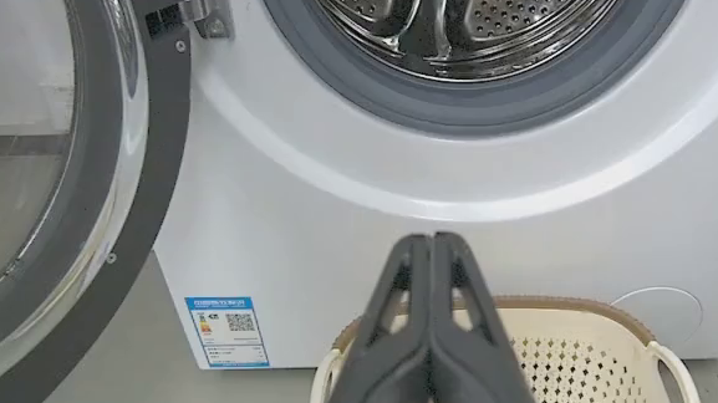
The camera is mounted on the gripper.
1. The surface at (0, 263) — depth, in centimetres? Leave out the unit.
38.5
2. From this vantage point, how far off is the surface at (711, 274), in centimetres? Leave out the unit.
55.8
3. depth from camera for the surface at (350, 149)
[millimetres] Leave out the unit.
546
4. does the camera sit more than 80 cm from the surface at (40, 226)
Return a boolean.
False
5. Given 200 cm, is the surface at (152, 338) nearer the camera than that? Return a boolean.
True
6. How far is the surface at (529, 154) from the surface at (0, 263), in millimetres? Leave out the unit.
393
